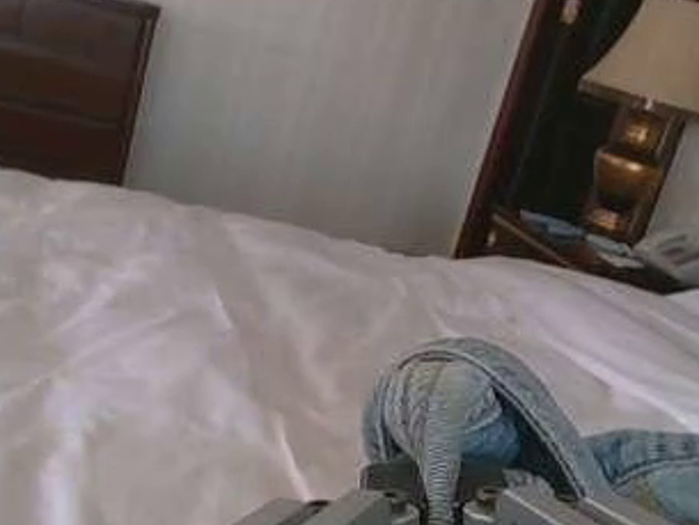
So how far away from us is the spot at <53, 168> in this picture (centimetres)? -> 304.1
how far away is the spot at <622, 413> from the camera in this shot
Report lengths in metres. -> 1.193
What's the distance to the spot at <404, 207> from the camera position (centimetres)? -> 410.8
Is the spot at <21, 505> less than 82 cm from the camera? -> yep
